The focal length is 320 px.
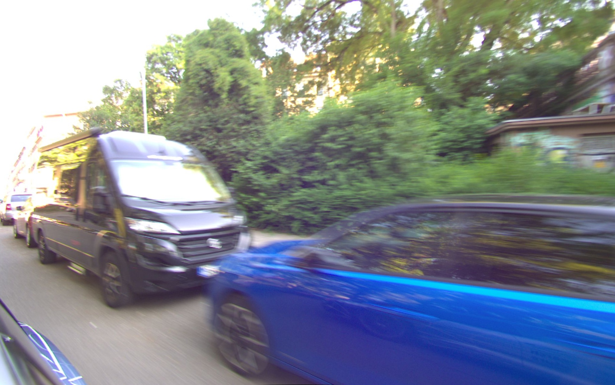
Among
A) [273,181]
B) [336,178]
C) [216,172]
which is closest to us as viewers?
[216,172]

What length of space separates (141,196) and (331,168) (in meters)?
5.85

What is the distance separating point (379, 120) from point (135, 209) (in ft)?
22.5

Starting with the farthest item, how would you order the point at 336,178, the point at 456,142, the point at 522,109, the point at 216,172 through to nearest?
the point at 522,109
the point at 456,142
the point at 336,178
the point at 216,172

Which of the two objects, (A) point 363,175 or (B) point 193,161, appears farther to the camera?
(A) point 363,175

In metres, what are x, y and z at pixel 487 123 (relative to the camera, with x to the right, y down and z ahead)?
(6.66, -2.38, 11.53)

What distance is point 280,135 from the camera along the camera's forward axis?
455 inches

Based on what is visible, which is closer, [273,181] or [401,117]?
[401,117]

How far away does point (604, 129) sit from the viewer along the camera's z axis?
9.69 meters

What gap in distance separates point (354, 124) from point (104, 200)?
7.39m

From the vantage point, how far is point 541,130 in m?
9.94

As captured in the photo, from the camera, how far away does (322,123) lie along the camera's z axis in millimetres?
9460

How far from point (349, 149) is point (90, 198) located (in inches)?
265

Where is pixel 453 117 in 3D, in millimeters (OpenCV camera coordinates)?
(6007, -2863, 12711)

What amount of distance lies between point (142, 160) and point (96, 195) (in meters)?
0.87

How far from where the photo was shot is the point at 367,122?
9041 millimetres

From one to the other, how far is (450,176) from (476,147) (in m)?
5.47

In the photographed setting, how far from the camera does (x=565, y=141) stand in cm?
986

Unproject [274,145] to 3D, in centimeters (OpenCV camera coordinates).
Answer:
(-101, -158, 1124)

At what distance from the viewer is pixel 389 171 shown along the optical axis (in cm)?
849

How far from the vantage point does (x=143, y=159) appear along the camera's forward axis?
4.93 m

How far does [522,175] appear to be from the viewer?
6.65m

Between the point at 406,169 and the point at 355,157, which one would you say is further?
the point at 355,157
